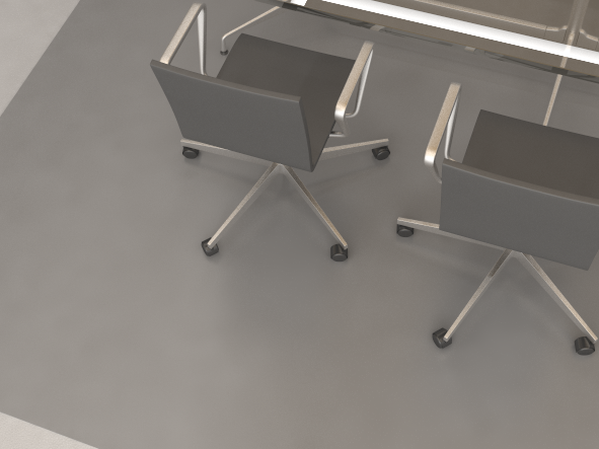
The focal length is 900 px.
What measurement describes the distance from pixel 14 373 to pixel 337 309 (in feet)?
3.36

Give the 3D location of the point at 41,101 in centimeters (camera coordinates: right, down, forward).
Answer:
(-97, -46, 338)

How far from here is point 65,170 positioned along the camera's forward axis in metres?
3.20

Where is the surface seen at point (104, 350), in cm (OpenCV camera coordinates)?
(-61, 39, 282)

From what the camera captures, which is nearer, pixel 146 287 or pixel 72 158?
pixel 146 287

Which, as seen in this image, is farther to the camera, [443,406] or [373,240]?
[373,240]

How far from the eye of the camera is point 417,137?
125 inches

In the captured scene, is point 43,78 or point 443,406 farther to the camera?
point 43,78

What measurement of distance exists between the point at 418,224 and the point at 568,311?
21.2 inches

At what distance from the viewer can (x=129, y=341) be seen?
9.29 feet

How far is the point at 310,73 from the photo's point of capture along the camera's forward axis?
2.81 meters

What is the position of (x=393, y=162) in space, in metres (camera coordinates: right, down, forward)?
(0.33, -0.21, 3.13)

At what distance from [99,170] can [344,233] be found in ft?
2.97

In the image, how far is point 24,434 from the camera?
2.69m

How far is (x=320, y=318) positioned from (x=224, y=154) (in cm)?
69

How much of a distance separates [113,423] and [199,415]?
26 centimetres

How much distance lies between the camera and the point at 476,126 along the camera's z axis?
2660 mm

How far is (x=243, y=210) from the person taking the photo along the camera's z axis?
2.97 metres

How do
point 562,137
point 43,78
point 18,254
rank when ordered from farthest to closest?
point 43,78 > point 18,254 > point 562,137

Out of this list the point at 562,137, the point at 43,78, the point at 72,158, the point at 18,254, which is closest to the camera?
the point at 562,137

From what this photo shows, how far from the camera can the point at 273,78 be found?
9.23ft

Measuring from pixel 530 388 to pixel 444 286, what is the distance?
42 centimetres

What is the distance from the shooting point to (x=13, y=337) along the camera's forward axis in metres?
2.86
